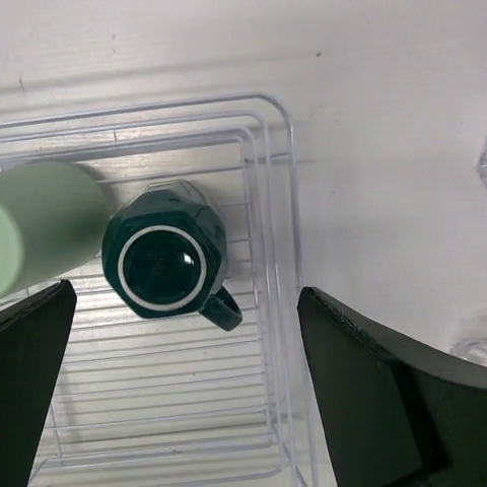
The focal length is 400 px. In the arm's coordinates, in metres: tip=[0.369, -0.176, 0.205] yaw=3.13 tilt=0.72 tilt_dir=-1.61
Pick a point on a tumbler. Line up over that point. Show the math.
Tumbler: pixel (0, 232)
Spot straight below the gripper: (188, 262)
Gap right in the image ≈ -0.089 m
Gap up in the image ≈ 0.017 m
Image right, in the arm's axes = (cos(yaw), sin(yaw)) = (cos(3.13), sin(3.13)) = (-1.000, 0.012)
Image up, in the arm's axes = (-sin(yaw), cos(yaw)) = (-0.012, -1.000)
Move = gap right * image right + gap up * image up = -0.089 * (-1.000, 0.012) + 0.017 * (-0.012, -1.000) = (0.089, -0.018) m
Goal = tip + move = (0.369, -0.176) + (0.089, -0.018) = (0.458, -0.194) m
Distance to move = sqrt(0.089^2 + (-0.018)^2) = 0.091 m
Lined up before moving (within 0.02 m)? 0.091 >= 0.02, so no
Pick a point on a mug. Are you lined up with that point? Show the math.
Mug: pixel (169, 262)
Spot straight below the gripper: (188, 262)
Gap right in the image ≈ -0.010 m
Gap up in the image ≈ 0.000 m
Image right, in the arm's axes = (cos(yaw), sin(yaw)) = (cos(3.13), sin(3.13)) = (-1.000, 0.012)
Image up, in the arm's axes = (-sin(yaw), cos(yaw)) = (-0.012, -1.000)
Move = gap right * image right + gap up * image up = -0.010 * (-1.000, 0.012) + 0.000 * (-0.012, -1.000) = (0.010, 0.000) m
Goal = tip + move = (0.369, -0.176) + (0.010, 0.000) = (0.379, -0.176) m
Distance to move = sqrt(0.010^2 + 0.000^2) = 0.010 m
Lined up (within 0.02 m)? 0.010 < 0.02, so yes
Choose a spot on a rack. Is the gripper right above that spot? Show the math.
Rack: pixel (277, 304)
Spot straight below the gripper: (188, 262)
Gap right in the image ≈ 0.078 m
Gap up in the image ≈ -0.065 m
Image right, in the arm's axes = (cos(yaw), sin(yaw)) = (cos(3.13), sin(3.13)) = (-1.000, 0.012)
Image up, in the arm's axes = (-sin(yaw), cos(yaw)) = (-0.012, -1.000)
Move = gap right * image right + gap up * image up = 0.078 * (-1.000, 0.012) + (-0.065) * (-0.012, -1.000) = (-0.077, 0.066) m
Goal = tip + move = (0.369, -0.176) + (-0.077, 0.066) = (0.292, -0.110) m
Distance to move = sqrt((-0.077)^2 + 0.066^2) = 0.101 m
Lined up (within 0.02 m)? 0.101 >= 0.02, so no
